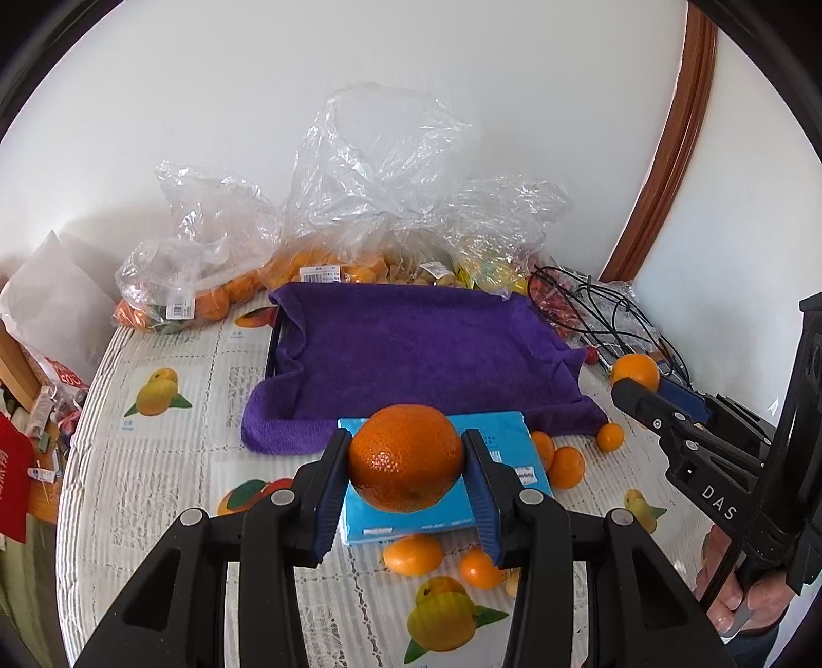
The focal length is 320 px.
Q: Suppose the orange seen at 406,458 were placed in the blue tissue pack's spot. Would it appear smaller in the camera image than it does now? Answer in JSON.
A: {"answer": "yes"}
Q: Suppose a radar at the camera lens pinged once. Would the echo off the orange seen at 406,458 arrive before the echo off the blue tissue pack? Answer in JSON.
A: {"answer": "yes"}
